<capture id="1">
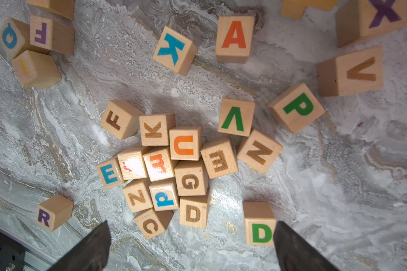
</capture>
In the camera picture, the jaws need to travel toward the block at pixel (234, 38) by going up.
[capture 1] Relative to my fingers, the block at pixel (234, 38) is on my right.
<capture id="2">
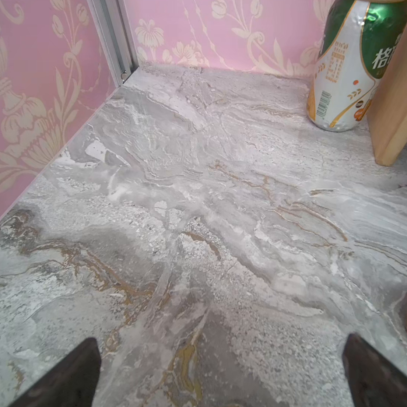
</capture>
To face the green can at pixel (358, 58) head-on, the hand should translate 4.8 in right and 3.9 in up.
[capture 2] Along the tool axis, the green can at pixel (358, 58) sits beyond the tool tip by 7.4 in.
